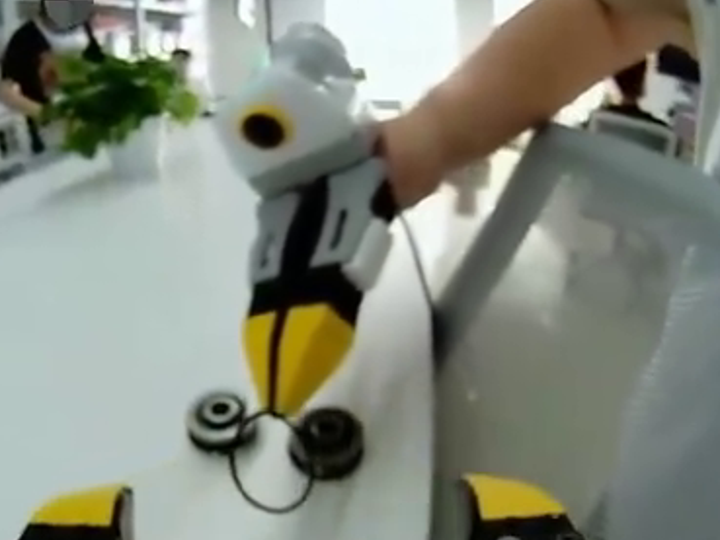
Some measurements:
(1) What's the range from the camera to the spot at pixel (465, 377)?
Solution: 305 millimetres.
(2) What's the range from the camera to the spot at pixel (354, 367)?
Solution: 294 millimetres.
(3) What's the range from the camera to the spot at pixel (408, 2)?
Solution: 4394 millimetres.
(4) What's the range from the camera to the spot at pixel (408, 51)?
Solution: 4661 millimetres.
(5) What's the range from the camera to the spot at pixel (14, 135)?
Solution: 1917 millimetres.
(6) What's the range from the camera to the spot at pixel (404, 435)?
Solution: 239 millimetres.
